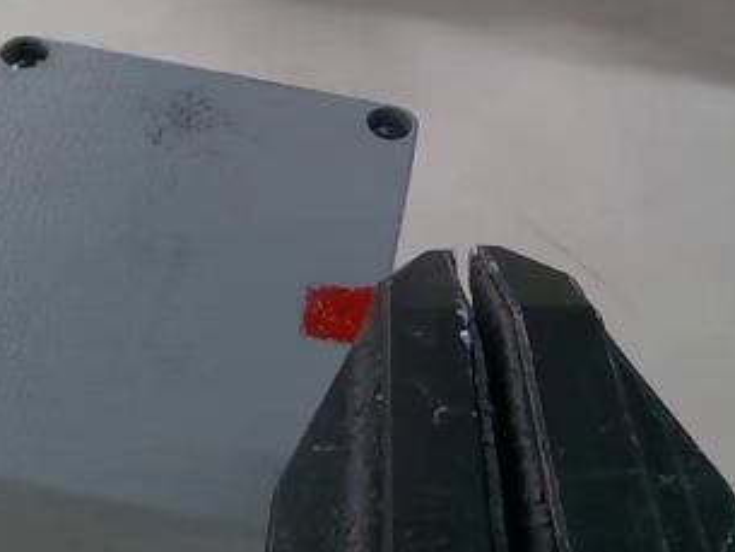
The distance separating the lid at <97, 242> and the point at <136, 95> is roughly 3 cm.
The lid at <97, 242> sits 13 cm from the camera.
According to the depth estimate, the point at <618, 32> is 27 cm from the camera.
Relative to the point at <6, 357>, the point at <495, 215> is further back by 10 cm.
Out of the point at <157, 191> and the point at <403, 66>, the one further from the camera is the point at <403, 66>.
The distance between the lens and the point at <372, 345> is 8 cm.
